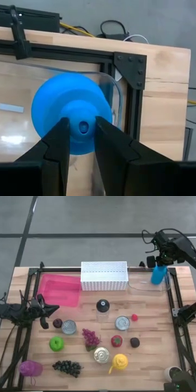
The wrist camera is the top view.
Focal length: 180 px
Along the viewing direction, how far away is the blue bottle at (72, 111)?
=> 0.106 m
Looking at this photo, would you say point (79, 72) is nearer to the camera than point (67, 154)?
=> no
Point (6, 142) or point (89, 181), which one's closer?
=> point (6, 142)
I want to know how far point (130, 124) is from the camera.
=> 0.328 m
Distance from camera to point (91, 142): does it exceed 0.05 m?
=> yes
